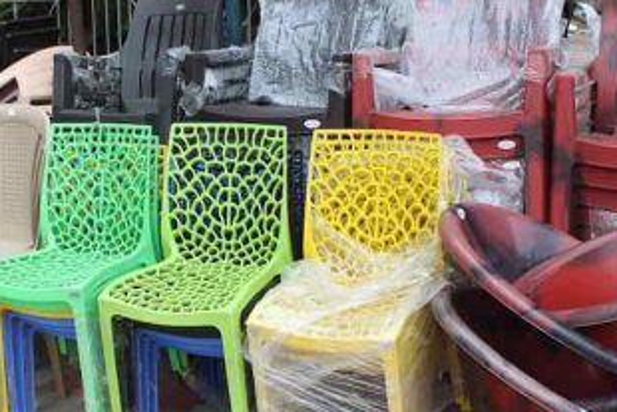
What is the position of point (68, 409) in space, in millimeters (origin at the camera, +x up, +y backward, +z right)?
(-782, -4526, -921)

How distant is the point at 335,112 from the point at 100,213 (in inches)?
38.6

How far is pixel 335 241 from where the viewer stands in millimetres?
4063

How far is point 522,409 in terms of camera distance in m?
3.28

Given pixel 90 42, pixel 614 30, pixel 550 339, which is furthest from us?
pixel 90 42

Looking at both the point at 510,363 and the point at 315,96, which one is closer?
the point at 510,363

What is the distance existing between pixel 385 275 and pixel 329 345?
0.46 meters

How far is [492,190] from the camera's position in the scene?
4.36m

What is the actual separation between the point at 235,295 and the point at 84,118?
4.64 feet

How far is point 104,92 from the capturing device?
5.58m

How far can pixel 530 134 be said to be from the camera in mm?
4460

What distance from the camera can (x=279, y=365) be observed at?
3.53m

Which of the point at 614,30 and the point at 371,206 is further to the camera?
the point at 614,30

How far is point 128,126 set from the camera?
4431 millimetres

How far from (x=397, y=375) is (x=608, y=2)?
85.2 inches

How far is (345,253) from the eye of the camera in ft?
13.3

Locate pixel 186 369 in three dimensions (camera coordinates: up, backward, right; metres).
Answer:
(-0.62, -4.48, -0.46)

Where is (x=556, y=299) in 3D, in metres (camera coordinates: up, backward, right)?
(-0.26, -3.42, 0.69)

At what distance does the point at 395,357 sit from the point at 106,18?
5.32 meters

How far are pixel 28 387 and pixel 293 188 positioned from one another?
4.05 ft

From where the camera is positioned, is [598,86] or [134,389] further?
[598,86]

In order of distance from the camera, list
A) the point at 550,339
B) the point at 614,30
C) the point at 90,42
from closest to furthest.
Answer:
the point at 550,339 < the point at 614,30 < the point at 90,42

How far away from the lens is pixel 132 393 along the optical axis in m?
3.88
